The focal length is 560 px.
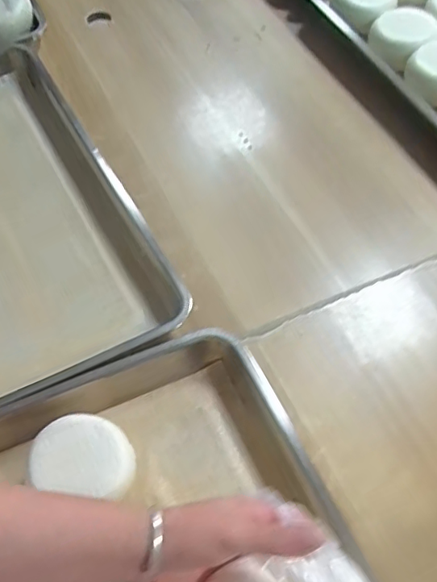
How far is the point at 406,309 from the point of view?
71.3 cm

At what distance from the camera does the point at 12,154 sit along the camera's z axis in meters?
0.90

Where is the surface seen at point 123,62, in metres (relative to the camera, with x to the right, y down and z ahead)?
(-0.170, -0.390, 1.034)

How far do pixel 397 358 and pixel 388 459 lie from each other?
0.421 ft

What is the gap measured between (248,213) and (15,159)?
0.38m

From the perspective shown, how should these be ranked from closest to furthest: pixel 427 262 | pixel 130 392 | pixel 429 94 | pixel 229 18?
pixel 130 392
pixel 427 262
pixel 429 94
pixel 229 18

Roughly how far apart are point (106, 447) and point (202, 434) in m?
0.12

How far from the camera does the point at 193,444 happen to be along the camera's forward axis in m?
0.58

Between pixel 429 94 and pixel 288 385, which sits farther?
pixel 429 94

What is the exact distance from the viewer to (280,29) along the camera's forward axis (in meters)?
1.05

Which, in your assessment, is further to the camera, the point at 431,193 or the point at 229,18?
the point at 229,18

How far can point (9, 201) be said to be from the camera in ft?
2.74

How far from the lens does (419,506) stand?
574mm

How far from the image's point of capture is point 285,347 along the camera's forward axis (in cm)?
67.2

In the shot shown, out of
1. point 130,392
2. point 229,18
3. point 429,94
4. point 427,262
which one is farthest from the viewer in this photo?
point 229,18

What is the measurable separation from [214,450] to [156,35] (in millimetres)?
788

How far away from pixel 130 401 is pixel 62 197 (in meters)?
0.35

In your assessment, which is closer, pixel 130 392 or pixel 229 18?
pixel 130 392

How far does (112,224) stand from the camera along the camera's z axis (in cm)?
74.9

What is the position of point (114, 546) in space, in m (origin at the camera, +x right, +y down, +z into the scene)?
(-0.065, 0.162, 0.330)

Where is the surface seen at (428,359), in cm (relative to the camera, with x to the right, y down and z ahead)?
(24.4, 8.5, 67.5)

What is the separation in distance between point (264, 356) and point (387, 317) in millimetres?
165

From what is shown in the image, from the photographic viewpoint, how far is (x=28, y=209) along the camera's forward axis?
0.81 meters
